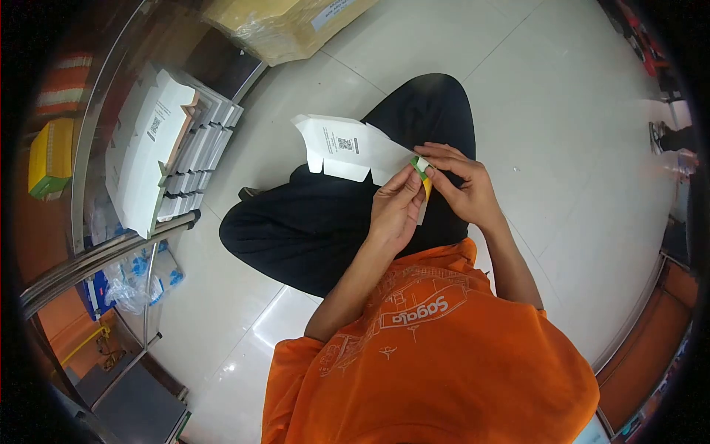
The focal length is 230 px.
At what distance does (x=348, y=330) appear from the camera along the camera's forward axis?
1.093 feet

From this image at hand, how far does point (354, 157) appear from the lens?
44.9 cm

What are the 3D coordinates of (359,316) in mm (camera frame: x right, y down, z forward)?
(1, 153, 354)

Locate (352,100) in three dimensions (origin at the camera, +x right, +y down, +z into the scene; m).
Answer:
(-0.018, -0.322, 0.529)

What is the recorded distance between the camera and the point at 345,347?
299mm

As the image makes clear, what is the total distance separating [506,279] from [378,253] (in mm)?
207

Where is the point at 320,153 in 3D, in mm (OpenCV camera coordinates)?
(-83, -152, 469)

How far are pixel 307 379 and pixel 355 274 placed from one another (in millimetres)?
168

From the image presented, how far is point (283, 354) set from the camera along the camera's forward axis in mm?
314

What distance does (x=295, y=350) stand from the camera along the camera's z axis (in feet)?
1.045

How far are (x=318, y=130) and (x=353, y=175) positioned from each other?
121 millimetres

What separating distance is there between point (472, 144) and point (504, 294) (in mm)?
286

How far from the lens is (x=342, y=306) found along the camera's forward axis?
1.106 ft

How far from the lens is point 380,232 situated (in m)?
0.311

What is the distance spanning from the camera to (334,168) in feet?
1.575

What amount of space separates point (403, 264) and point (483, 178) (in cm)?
23.3

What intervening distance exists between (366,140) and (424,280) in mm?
263

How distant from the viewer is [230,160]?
23.24 inches
